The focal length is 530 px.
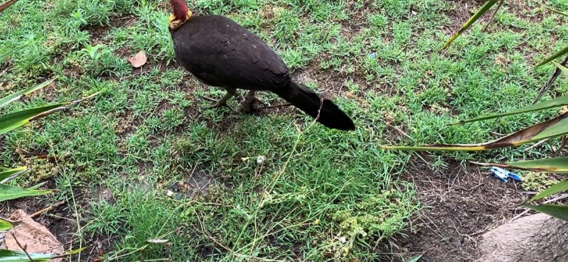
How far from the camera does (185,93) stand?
362 cm

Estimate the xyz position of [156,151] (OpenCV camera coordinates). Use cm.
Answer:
(-80, 13, 323)

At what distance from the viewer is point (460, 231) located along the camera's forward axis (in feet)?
9.55

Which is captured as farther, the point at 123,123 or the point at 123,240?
the point at 123,123

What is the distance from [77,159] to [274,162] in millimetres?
1221

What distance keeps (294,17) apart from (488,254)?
7.21ft

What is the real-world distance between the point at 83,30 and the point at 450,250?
3.02m

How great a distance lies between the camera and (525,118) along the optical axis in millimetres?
3450

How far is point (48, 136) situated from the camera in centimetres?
322

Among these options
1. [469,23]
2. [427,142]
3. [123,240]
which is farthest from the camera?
[427,142]

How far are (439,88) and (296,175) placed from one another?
1.20 m

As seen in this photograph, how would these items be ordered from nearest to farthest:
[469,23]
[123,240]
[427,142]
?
[469,23] < [123,240] < [427,142]

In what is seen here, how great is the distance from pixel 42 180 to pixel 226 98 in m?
1.27

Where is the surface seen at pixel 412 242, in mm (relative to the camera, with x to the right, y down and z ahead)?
(663, 583, 2852)

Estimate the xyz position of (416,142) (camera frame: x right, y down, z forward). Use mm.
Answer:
(794, 68, 3318)

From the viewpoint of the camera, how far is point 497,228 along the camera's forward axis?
113 inches

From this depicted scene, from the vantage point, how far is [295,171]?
123 inches

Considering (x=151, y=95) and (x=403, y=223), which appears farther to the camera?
(x=151, y=95)

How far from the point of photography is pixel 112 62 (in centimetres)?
371

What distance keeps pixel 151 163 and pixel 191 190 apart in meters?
0.35

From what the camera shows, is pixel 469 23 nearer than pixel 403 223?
Yes

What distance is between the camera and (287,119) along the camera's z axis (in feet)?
11.4

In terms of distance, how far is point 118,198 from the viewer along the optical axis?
295 cm
